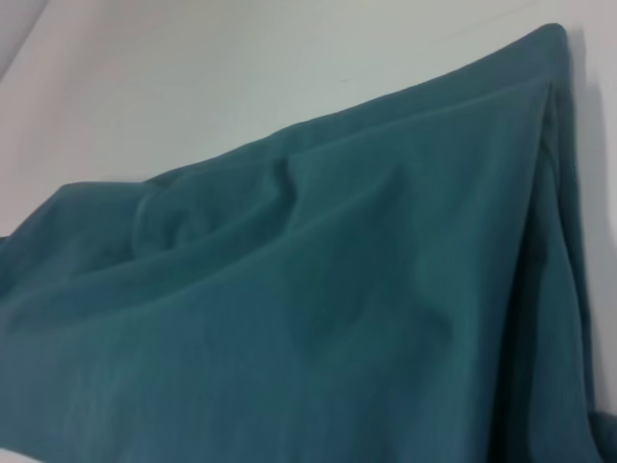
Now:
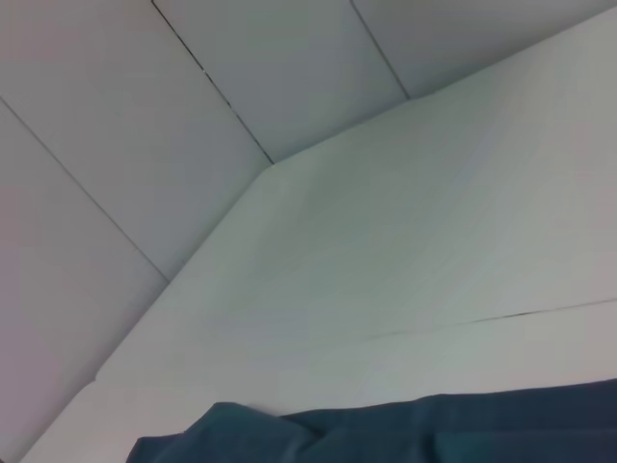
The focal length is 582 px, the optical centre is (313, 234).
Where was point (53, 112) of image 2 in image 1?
out of view
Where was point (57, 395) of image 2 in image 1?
out of view
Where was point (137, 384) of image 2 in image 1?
out of view
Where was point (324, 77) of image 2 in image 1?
out of view
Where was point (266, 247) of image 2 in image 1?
[71, 78]
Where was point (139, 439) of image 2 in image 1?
out of view
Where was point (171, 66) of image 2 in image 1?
out of view
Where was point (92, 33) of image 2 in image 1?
out of view
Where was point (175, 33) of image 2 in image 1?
out of view
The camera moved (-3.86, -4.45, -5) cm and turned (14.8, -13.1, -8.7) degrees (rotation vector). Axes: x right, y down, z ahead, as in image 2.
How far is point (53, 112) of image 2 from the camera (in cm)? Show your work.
In image 1: out of view, so can't triangulate
Depth ≈ 96.5 cm
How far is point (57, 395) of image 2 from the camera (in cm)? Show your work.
In image 1: out of view, so can't triangulate
Depth ≈ 90.1 cm
